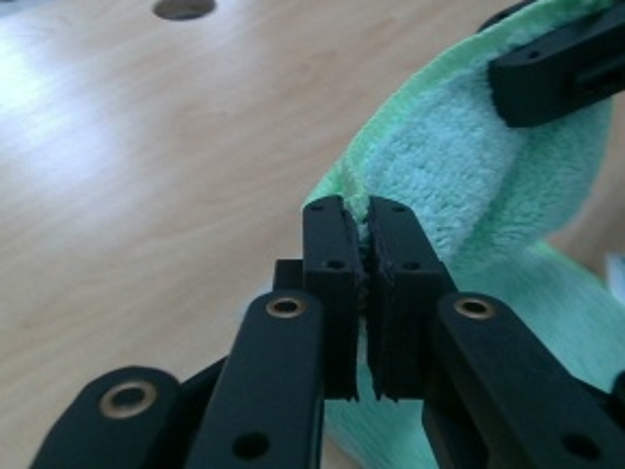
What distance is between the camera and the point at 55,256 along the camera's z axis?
0.695 ft

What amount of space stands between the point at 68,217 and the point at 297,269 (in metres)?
0.173

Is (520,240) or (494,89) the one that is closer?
(494,89)

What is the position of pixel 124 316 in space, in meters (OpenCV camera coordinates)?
(-0.077, 0.034, 0.192)

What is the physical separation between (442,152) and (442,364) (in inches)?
2.88

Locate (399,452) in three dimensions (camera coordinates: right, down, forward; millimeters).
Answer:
(29, 72, 153)

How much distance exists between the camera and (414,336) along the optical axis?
0.083m

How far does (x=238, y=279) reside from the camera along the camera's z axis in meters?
0.204

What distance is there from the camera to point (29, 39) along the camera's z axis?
1.111 ft

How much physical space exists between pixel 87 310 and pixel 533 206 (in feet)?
0.580

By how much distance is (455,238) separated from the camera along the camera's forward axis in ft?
0.454

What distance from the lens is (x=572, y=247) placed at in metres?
0.217

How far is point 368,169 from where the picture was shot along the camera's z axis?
4.83 inches

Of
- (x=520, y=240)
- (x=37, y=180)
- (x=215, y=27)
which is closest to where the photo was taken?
(x=520, y=240)

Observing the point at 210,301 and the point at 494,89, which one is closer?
the point at 494,89

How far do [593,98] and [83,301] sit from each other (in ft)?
0.643

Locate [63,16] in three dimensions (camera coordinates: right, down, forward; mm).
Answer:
(-189, -167, 363)

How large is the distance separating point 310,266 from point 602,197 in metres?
0.217

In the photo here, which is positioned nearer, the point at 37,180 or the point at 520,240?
the point at 520,240

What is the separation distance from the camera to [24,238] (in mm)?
219

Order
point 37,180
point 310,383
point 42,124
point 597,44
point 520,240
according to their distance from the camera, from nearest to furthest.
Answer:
point 310,383
point 597,44
point 520,240
point 37,180
point 42,124

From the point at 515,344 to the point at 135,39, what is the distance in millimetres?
351

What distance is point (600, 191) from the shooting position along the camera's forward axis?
241mm
